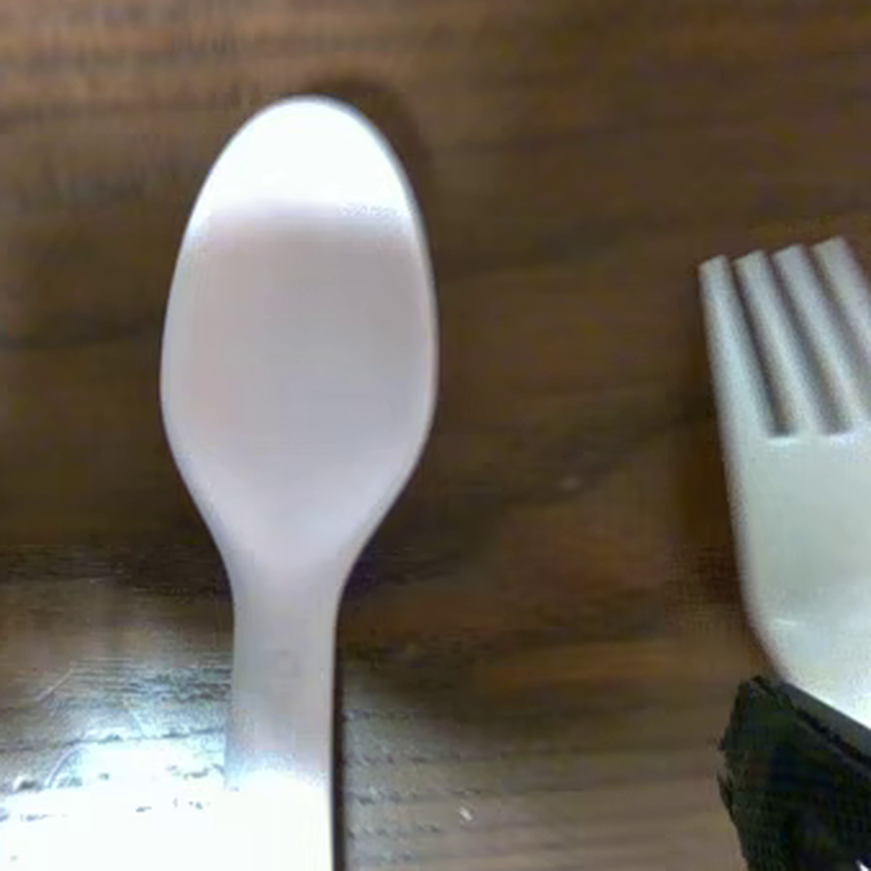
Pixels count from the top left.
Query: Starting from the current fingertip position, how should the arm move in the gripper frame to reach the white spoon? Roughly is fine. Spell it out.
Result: zero centimetres left; four centimetres up; three centimetres forward
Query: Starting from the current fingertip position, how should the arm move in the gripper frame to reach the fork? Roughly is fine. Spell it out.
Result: six centimetres right; two centimetres up; two centimetres forward
